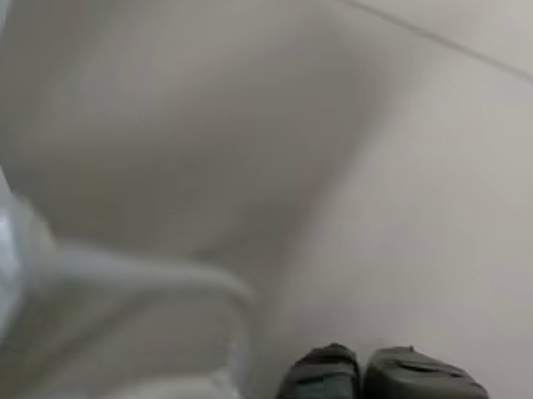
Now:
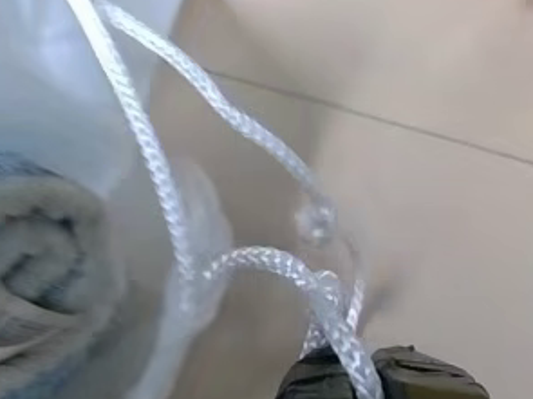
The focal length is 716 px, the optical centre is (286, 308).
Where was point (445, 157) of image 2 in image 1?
out of view
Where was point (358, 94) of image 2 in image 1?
out of view
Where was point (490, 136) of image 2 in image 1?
out of view
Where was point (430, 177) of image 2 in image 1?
out of view
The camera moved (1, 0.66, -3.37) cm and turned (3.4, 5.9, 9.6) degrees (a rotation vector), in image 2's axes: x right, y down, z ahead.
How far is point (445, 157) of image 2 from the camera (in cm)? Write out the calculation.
In image 1: out of view, so can't triangulate
Estimated depth ~ 18.1 cm
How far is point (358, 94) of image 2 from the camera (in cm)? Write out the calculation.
In image 1: out of view, so can't triangulate
Estimated depth ~ 20.5 cm
